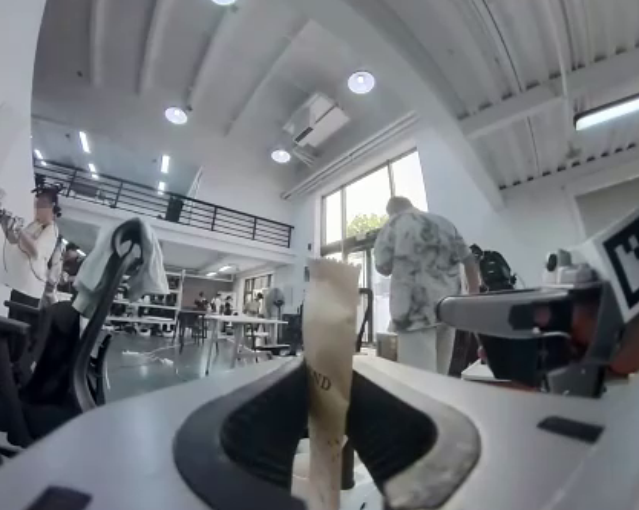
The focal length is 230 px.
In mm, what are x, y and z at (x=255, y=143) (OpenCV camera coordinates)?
(-1915, -3310, 6244)

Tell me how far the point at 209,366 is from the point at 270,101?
571.3 cm

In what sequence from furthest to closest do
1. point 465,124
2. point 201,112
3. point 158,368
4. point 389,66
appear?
point 201,112 → point 158,368 → point 465,124 → point 389,66

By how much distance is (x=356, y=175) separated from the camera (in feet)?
18.732

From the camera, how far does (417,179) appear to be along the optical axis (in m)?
4.528

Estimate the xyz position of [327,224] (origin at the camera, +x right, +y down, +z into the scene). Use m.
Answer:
(0.210, -0.835, 6.232)

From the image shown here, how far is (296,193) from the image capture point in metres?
6.640

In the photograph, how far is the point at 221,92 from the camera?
15.387 ft

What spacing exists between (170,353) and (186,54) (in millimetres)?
6167

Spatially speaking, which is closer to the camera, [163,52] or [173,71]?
[163,52]

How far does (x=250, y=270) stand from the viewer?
6920mm

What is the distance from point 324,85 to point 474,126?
3.945 meters

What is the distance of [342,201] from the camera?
5955 mm

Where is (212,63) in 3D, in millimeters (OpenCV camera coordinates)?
(-2405, -4244, 3893)

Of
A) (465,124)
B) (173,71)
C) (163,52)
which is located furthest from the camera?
(173,71)

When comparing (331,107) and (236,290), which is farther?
(236,290)

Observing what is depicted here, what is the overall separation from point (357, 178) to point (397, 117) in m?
1.855

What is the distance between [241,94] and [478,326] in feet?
21.228

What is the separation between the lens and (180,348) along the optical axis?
135.05 inches

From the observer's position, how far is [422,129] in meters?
4.289

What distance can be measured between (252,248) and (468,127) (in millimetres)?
5387

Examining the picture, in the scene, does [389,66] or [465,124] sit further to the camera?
[465,124]

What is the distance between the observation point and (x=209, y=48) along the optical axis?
11.652ft
